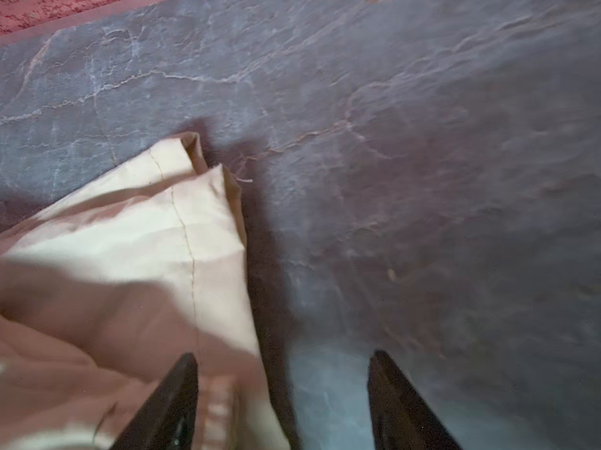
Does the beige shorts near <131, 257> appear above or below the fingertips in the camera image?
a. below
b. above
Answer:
b
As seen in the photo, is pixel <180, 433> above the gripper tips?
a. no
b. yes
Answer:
a
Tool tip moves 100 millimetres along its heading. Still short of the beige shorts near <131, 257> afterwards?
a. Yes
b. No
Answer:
b
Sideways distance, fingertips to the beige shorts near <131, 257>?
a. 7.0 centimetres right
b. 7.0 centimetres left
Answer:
b
